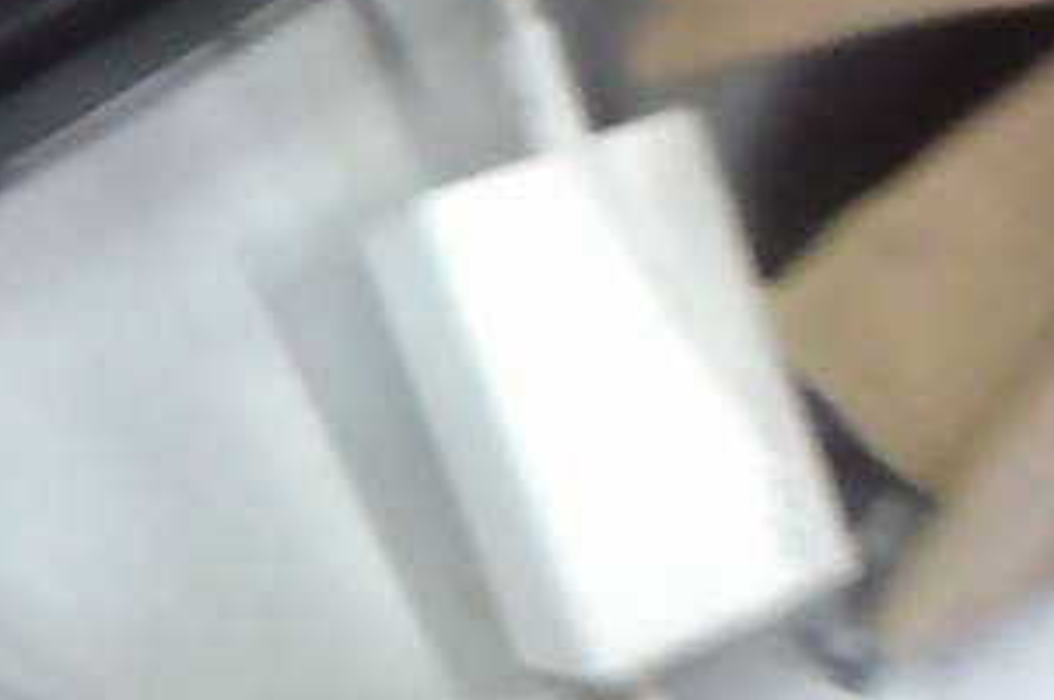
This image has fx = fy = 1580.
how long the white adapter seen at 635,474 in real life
6.6 centimeters

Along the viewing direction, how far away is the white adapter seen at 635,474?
20.4 centimeters

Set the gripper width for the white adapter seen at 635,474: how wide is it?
4.6 centimeters

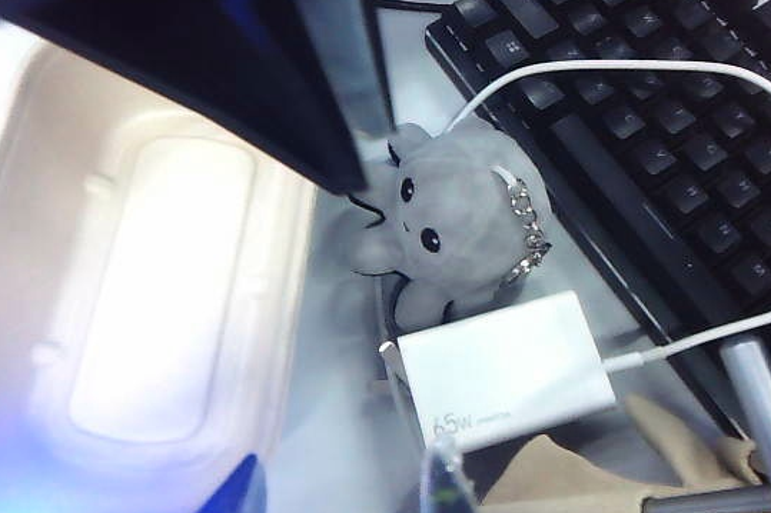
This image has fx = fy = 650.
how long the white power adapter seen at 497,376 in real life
6.6 centimeters

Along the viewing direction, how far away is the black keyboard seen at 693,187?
25.9 centimeters

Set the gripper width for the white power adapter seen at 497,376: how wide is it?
4.2 centimeters

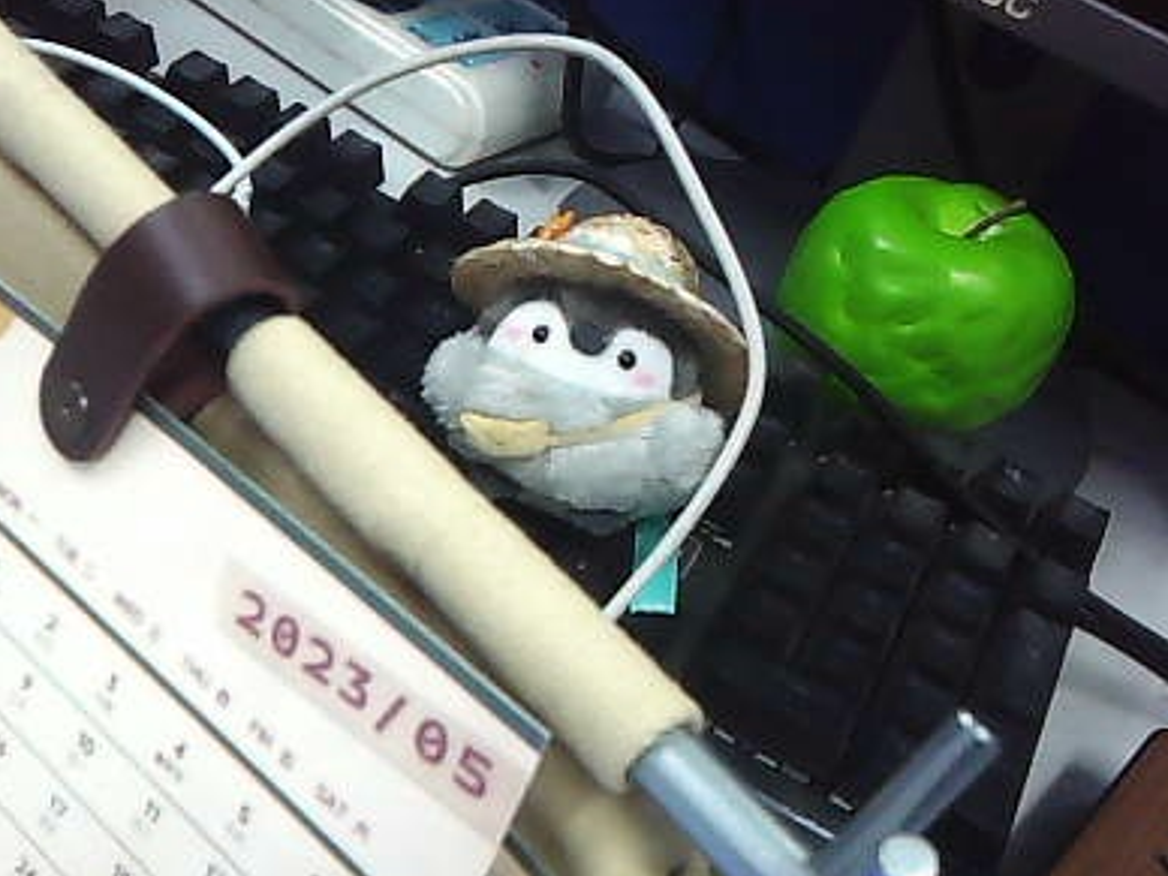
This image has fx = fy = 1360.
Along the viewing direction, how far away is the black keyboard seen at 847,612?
32.7 centimeters

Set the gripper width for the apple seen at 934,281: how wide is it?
7.7 centimeters

